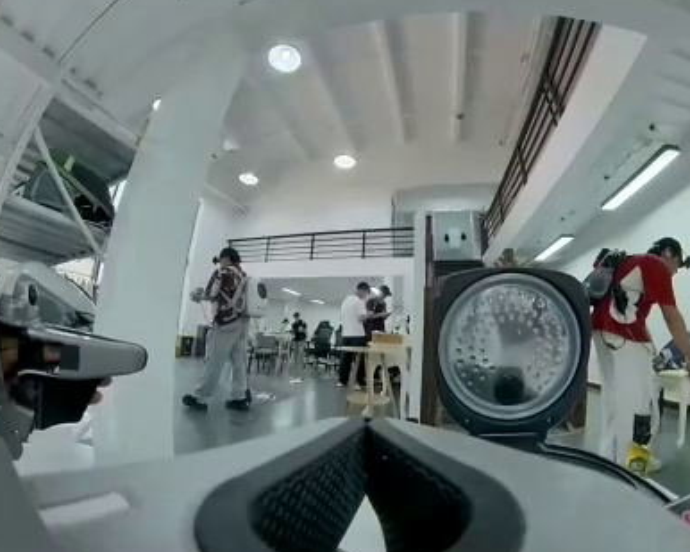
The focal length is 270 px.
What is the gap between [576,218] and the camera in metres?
3.043

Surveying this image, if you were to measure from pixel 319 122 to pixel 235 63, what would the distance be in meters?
5.167

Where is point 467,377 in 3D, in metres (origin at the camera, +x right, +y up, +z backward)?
(0.194, -0.163, -0.388)

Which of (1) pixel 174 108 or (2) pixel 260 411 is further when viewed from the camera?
(2) pixel 260 411

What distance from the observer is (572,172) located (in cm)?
194.7

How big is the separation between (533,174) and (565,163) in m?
0.784

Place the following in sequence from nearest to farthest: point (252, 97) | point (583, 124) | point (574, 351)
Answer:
point (574, 351), point (583, 124), point (252, 97)

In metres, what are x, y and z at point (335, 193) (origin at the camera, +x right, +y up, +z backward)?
(-0.274, 2.160, -6.962)

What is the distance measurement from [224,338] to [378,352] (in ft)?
4.941

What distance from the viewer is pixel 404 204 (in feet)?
21.451

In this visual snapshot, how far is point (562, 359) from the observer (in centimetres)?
34.3

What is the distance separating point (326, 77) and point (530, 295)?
19.484ft

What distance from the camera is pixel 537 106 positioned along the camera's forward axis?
8.328 ft

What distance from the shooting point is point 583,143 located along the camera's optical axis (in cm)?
159.3

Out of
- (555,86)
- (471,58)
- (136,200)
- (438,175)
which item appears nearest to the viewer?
(136,200)

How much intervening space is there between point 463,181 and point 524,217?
10.926 feet

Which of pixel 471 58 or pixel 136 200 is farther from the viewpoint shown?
pixel 471 58

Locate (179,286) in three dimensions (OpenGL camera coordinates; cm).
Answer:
(-66.7, -4.0, -101.2)

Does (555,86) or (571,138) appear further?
(555,86)

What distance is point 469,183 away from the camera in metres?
6.000

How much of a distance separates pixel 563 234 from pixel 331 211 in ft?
17.229

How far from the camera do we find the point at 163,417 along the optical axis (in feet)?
2.896

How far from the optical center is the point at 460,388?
0.386m
